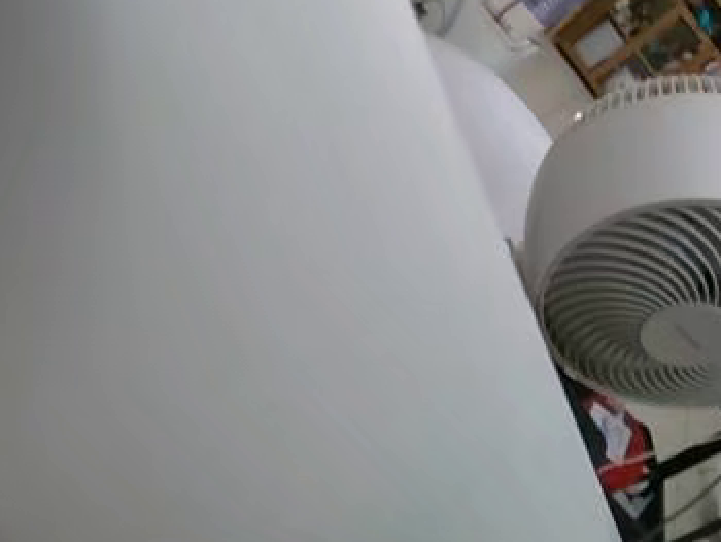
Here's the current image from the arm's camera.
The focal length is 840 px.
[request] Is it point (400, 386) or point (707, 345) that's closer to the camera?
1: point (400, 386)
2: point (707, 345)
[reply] 1: point (400, 386)
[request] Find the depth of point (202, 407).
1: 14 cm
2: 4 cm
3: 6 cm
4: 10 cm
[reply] 3: 6 cm
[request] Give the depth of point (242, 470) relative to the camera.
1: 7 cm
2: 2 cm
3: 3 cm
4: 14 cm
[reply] 1: 7 cm
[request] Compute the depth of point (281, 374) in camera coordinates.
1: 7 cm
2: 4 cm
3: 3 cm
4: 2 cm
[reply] 1: 7 cm
